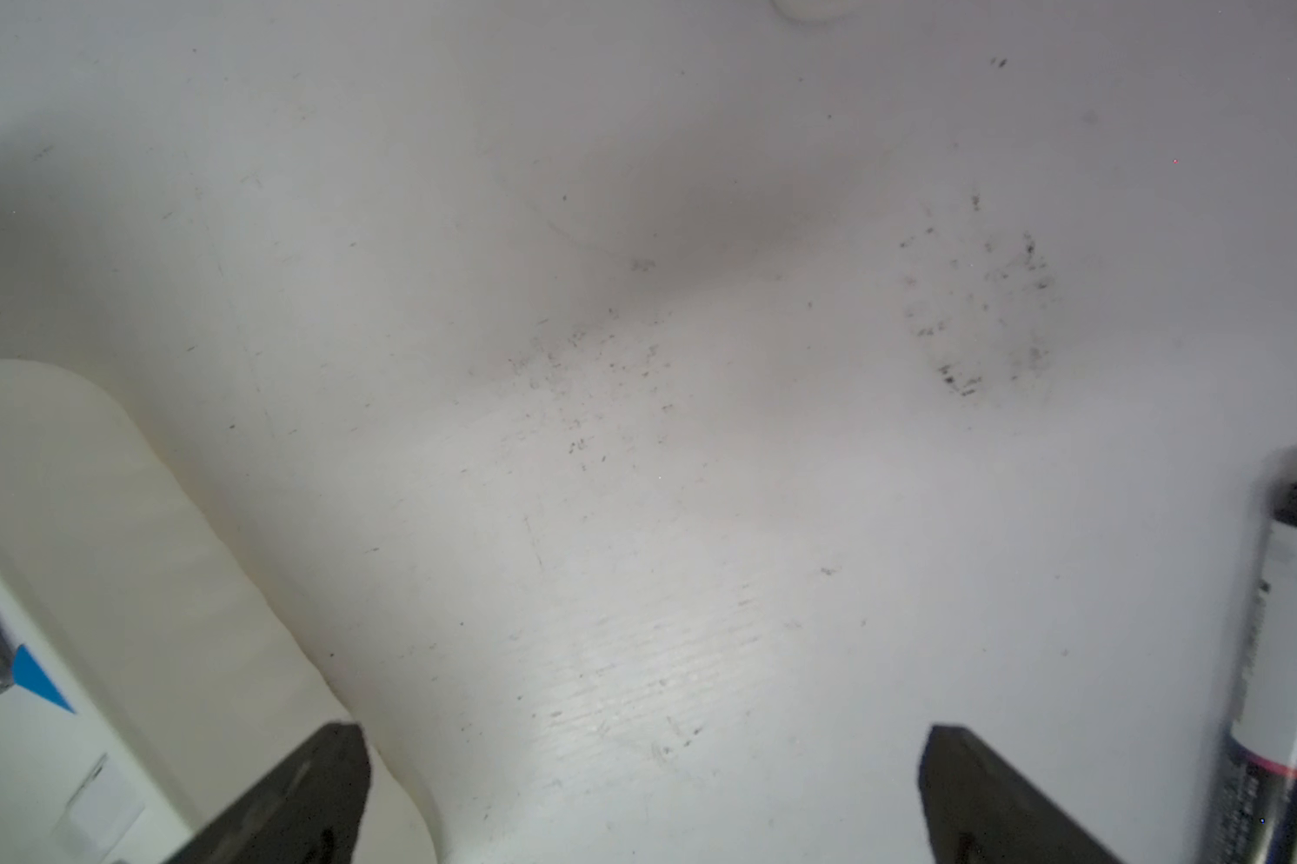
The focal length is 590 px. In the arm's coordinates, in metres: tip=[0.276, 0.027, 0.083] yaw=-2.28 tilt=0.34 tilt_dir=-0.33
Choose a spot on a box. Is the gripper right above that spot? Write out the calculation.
Box: pixel (62, 484)
Spot straight below the gripper: (663, 569)
Error right in the image ≈ -0.149 m
Error up in the image ≈ 0.028 m
Image right, in the arm's axes = (cos(yaw), sin(yaw)) = (cos(-2.28), sin(-2.28)) = (-0.651, -0.759)
Image up, in the arm's axes = (-sin(yaw), cos(yaw)) = (0.759, -0.651)
Move = error right · image right + error up · image up = -0.149 · (-0.651, -0.759) + 0.028 · (0.759, -0.651) = (0.118, 0.095) m
Goal = tip + move = (0.276, 0.027) + (0.118, 0.095) = (0.394, 0.122) m
Length of the move = √(0.118² + 0.095²) = 0.151 m
Lined up (within 0.02 m)? 0.151 ≥ 0.02, so no
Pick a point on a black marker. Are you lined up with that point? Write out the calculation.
Black marker: pixel (1283, 701)
Spot straight below the gripper: (663, 569)
Error right in the image ≈ 0.153 m
Error up in the image ≈ -0.018 m
Image right, in the arm's axes = (cos(yaw), sin(yaw)) = (cos(-2.28), sin(-2.28)) = (-0.651, -0.759)
Image up, in the arm's axes = (-sin(yaw), cos(yaw)) = (0.759, -0.651)
Move = error right · image right + error up · image up = 0.153 · (-0.651, -0.759) + (-0.018) · (0.759, -0.651) = (-0.113, -0.104) m
Goal = tip + move = (0.276, 0.027) + (-0.113, -0.104) = (0.163, -0.077) m
Length of the move = √((-0.113)² + (-0.104)²) = 0.154 m
Lined up (within 0.02 m)? 0.154 ≥ 0.02, so no
